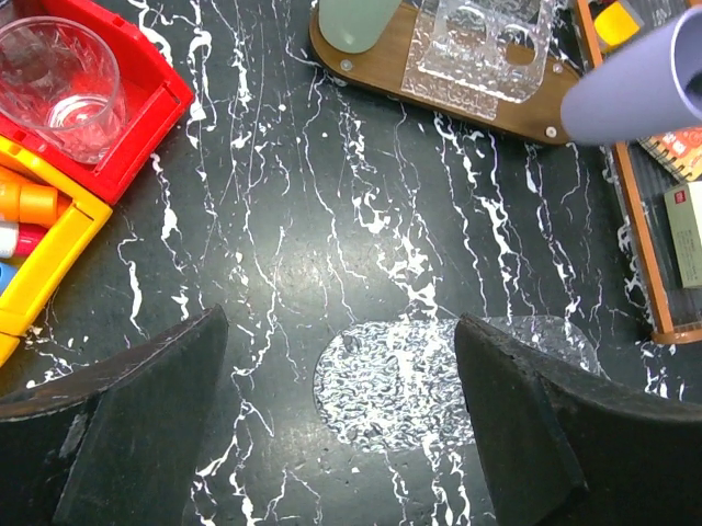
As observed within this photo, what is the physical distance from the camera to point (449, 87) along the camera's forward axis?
424 millimetres

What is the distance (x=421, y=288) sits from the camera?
1.373 feet

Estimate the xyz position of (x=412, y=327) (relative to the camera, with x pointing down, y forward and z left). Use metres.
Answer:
(0.058, 0.411, -0.067)

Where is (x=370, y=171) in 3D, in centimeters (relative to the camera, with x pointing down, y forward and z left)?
(-9.3, 42.6, -2.7)

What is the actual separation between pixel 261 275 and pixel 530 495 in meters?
0.326

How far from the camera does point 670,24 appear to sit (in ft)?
0.932

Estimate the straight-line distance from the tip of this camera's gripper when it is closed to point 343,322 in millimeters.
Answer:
252

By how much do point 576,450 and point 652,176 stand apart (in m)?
0.539

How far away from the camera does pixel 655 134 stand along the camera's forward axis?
0.327 m

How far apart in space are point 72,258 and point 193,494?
0.710ft

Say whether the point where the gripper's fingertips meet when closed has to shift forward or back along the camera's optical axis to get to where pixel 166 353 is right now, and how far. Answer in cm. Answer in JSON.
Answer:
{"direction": "back", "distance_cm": 4.8}

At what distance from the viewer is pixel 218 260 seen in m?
0.386

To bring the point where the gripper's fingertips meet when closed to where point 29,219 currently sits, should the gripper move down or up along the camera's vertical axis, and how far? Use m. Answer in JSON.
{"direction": "up", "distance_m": 0.053}

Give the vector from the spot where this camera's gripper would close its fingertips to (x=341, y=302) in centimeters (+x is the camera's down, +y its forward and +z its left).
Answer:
(1.6, 25.2, -0.1)

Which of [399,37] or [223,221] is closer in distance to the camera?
[223,221]

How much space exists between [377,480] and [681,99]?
375 mm

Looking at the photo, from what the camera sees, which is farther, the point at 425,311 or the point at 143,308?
the point at 425,311

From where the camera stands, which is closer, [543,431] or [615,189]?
[543,431]

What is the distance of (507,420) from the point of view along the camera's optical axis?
3.92 inches

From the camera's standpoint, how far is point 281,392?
380 millimetres

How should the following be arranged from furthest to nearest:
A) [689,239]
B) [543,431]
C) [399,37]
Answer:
1. [689,239]
2. [399,37]
3. [543,431]

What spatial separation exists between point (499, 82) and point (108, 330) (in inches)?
15.42

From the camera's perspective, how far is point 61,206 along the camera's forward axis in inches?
12.82

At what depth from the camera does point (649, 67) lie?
0.961 ft

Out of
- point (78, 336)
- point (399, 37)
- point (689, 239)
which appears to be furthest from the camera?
point (689, 239)

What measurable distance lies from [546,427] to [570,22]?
1.891 ft

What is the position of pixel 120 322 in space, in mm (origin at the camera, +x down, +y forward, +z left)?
(48, 363, 189)
